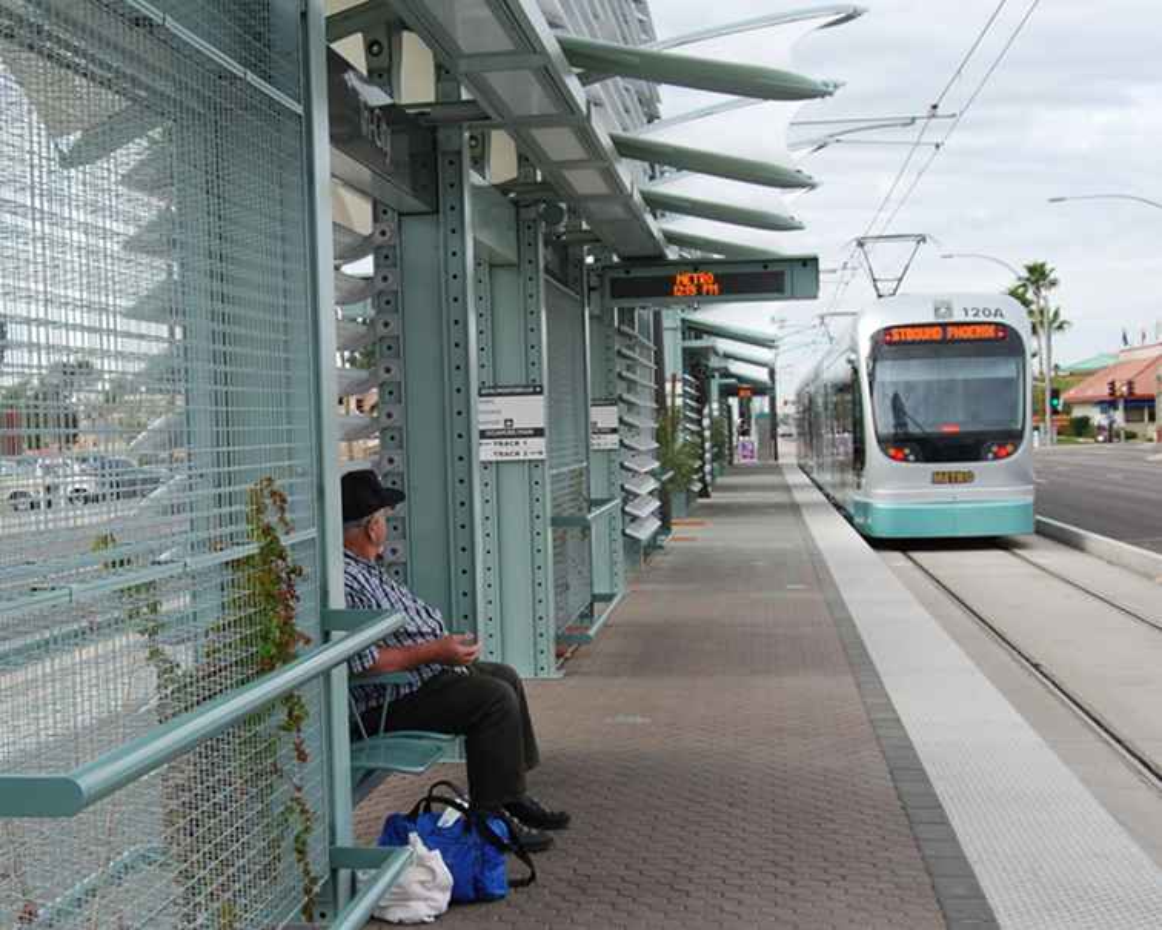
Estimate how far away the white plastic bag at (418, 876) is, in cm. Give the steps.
Endpoints: (415, 832), (374, 918)
Actual size: about 32.2 cm
Size in the image = sqrt((415 - 374)^2 + (918 - 832)^2) = 95 px
Focal length: about 1570 px
Depth = focal length * actual size / size in the image = 1570 * 32.2 / 95 = 532.1 cm
